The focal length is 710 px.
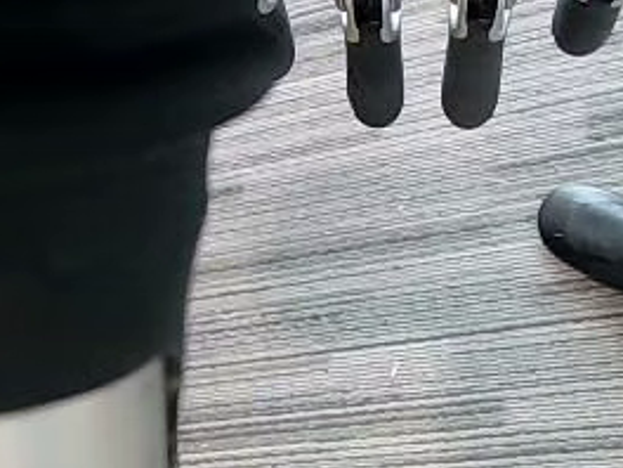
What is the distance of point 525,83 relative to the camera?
1.845ft

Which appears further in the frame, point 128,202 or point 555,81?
point 555,81

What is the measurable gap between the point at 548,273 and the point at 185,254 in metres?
0.524

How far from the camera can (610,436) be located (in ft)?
1.720

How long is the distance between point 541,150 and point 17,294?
0.546 metres

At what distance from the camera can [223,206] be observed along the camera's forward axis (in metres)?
0.688

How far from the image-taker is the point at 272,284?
660mm

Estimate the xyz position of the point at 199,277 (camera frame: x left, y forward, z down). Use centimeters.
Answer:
(10.1, 69.5, 3.8)

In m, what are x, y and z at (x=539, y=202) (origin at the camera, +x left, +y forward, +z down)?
(-0.183, 0.554, -0.025)

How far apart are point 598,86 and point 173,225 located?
544 millimetres

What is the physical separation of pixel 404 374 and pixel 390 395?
0.84 inches

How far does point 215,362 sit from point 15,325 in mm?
638

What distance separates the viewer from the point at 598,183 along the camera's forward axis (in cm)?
53.4

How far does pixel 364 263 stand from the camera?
62.0 centimetres

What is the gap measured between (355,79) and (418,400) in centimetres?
47.6

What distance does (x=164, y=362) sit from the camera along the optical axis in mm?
68

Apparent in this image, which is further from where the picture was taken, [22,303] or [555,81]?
[555,81]

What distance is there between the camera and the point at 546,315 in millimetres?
548

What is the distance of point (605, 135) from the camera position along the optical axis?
1.745 feet

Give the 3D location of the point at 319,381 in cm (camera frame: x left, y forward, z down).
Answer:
(-1.0, 63.4, 12.5)
